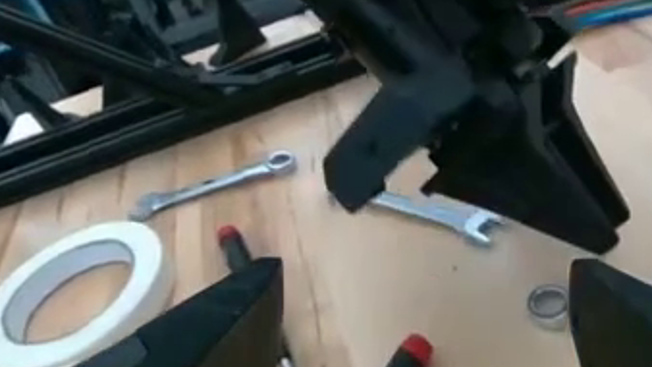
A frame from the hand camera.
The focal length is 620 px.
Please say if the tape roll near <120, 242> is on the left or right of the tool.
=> left
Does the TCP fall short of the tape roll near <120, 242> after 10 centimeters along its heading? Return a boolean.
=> true
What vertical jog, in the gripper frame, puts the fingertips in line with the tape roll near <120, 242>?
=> down by 12.4 centimeters
